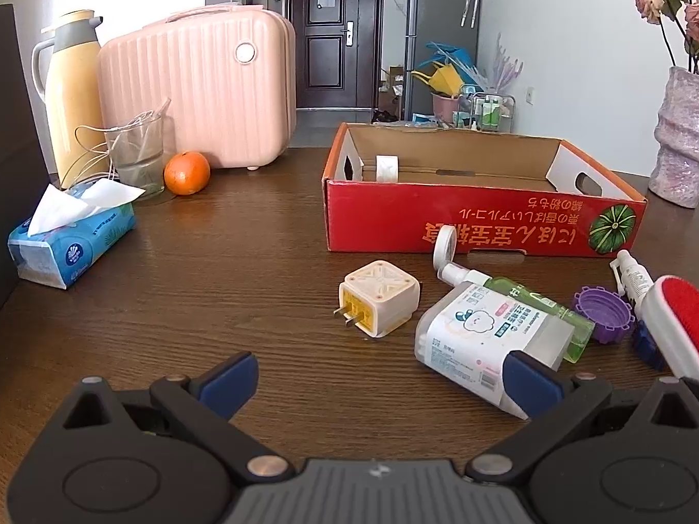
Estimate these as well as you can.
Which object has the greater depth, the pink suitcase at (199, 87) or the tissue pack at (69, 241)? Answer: pink suitcase
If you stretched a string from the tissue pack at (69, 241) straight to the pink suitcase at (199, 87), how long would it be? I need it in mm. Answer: 283
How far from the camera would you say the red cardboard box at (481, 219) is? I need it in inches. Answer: 13.3
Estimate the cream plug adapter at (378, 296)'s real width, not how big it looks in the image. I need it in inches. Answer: 2.1
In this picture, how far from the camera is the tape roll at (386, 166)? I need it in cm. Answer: 45.4
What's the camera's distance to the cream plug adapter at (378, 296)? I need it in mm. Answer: 254
